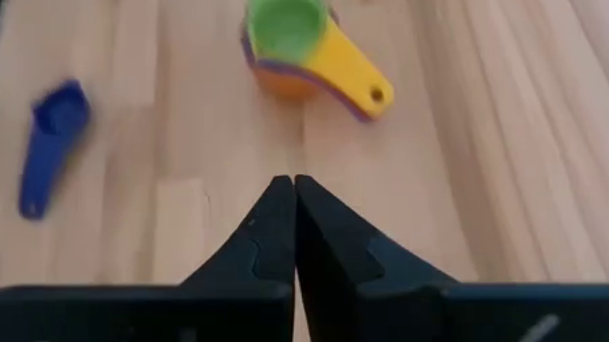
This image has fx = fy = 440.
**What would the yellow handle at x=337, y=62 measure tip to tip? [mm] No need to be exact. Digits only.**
71

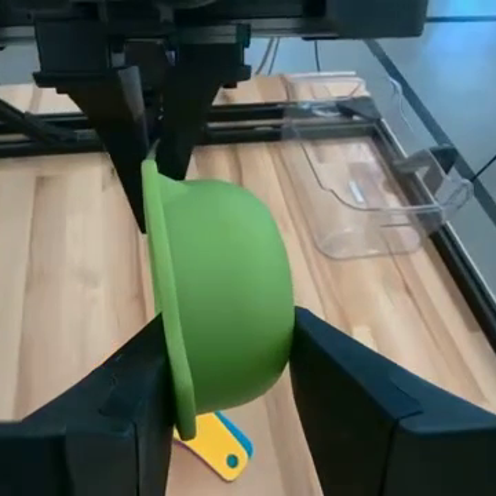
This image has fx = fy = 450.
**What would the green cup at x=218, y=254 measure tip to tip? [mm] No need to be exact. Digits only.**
50

